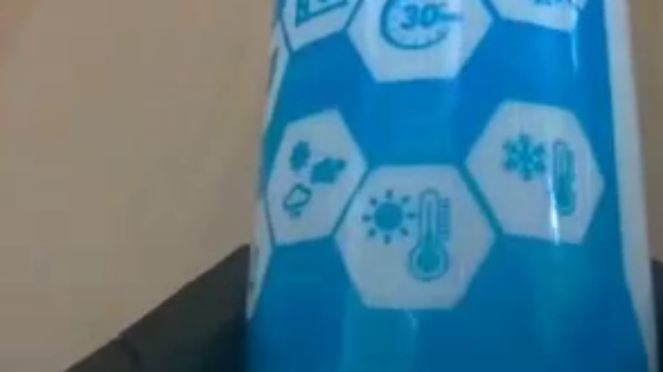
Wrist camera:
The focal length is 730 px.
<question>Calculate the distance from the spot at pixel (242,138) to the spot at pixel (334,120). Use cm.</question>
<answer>approx. 4.5 centimeters</answer>
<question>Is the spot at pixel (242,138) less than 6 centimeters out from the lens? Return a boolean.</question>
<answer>false</answer>
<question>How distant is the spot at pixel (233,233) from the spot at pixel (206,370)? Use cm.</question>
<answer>approx. 4.4 centimeters</answer>
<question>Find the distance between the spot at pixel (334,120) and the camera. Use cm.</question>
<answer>approx. 7.7 centimeters</answer>
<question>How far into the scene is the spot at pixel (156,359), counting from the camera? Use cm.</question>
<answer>approx. 7.0 centimeters</answer>
